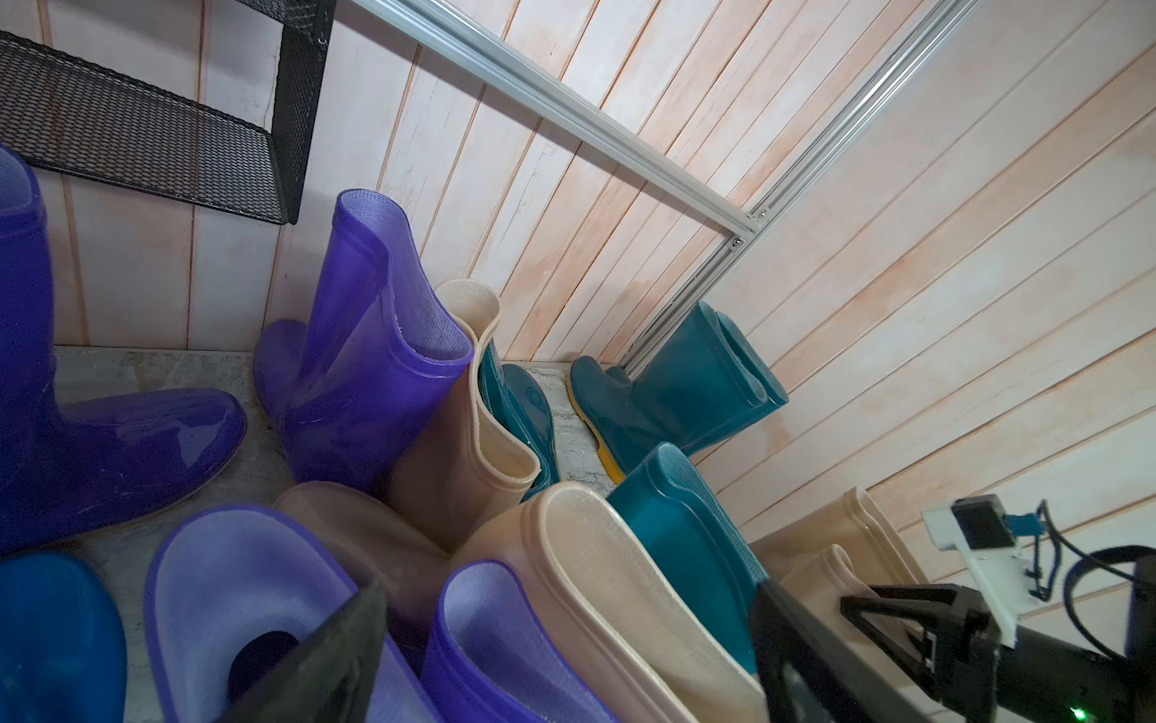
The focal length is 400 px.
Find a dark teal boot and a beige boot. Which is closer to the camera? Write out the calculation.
Dark teal boot: at (704, 390), depth ≈ 55.3 cm
Beige boot: at (475, 478), depth ≈ 23.5 cm
Depths: 23.5 < 55.3
Closer: beige boot
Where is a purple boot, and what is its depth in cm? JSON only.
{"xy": [355, 378], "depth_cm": 26.8}
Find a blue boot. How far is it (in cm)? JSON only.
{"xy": [102, 460], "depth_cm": 28.8}
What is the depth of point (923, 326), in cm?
60.1
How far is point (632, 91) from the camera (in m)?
0.47
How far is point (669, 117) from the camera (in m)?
0.52
